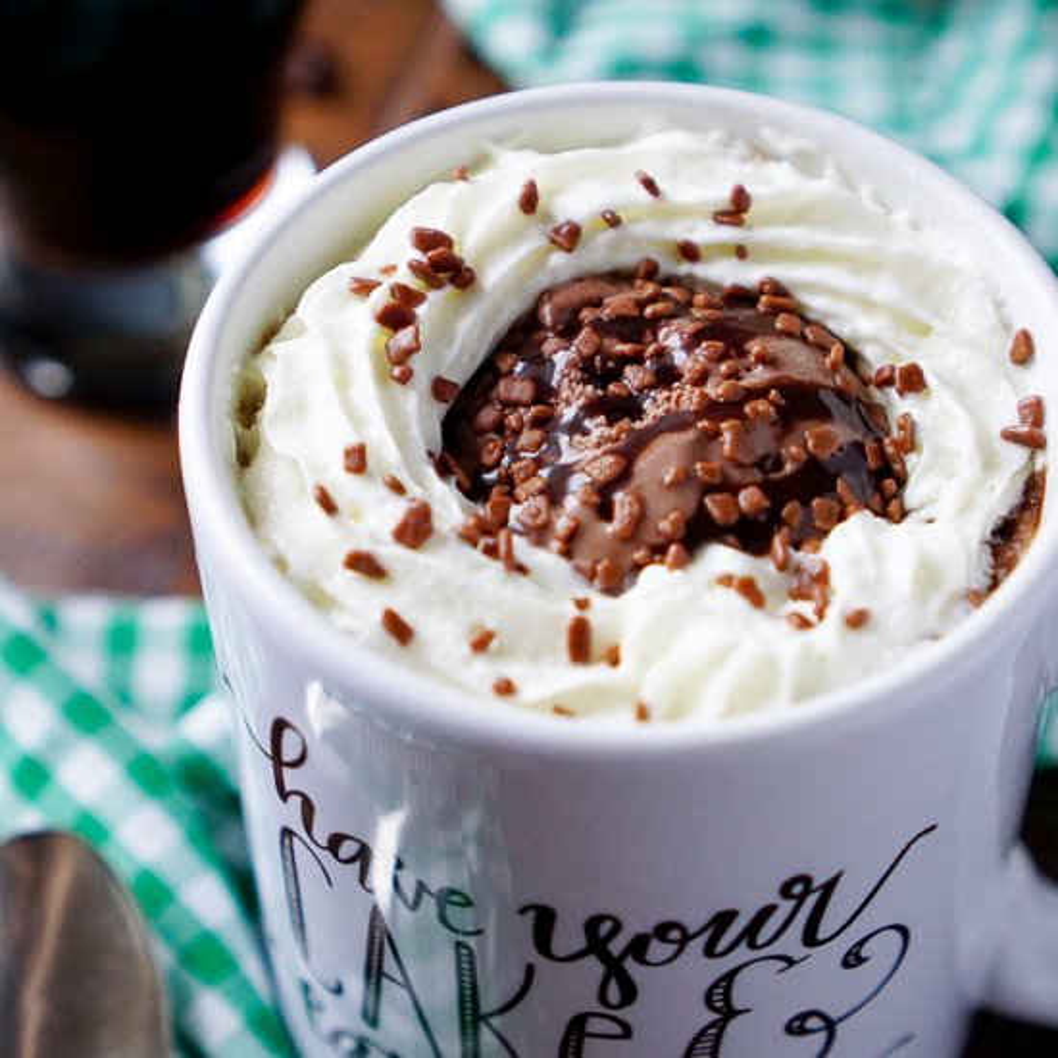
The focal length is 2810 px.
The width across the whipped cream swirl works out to 7.4 cm.
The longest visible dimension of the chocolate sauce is 4.3 cm.
